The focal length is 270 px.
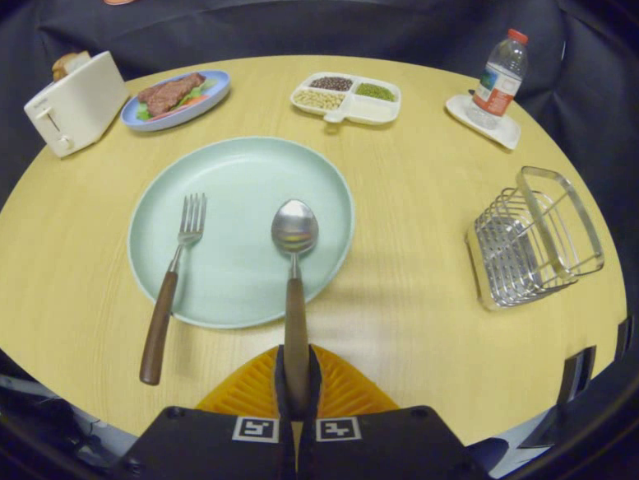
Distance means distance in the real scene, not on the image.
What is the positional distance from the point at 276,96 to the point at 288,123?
10.6 centimetres

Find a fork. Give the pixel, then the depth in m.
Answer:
(172, 285), 0.176 m

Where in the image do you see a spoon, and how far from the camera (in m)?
[295,247], 0.214 m

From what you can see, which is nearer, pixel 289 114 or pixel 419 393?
pixel 419 393

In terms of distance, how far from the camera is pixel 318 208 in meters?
0.25

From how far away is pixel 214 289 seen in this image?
20.5cm

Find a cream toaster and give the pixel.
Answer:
[75,104]

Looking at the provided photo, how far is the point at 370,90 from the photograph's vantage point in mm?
378

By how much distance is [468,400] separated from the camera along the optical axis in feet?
0.52

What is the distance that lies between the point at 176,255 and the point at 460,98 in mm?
564

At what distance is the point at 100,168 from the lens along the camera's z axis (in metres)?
0.29

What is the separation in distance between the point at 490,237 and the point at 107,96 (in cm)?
63.0

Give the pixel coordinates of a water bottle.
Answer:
(499, 81)

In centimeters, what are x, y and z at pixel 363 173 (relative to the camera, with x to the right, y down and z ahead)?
(5.0, -8.5, 28.5)

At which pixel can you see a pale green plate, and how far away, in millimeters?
[256, 167], 276 millimeters

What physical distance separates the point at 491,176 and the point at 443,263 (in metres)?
0.18

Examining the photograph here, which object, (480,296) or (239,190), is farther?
(239,190)

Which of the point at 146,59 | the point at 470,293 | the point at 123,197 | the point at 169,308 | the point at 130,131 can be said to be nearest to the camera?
the point at 169,308

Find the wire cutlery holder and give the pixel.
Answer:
[533, 238]

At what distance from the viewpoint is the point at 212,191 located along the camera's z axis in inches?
10.16

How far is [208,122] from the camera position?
13.34 inches

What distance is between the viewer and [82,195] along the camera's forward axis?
0.851 ft

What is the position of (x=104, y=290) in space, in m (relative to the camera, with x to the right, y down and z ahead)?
(-0.215, 0.061, 0.197)
